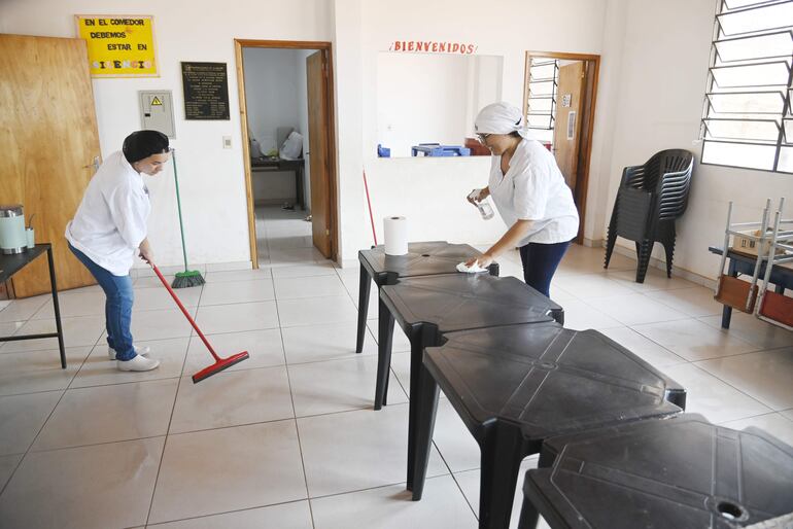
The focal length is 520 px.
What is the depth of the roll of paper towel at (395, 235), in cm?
262.9
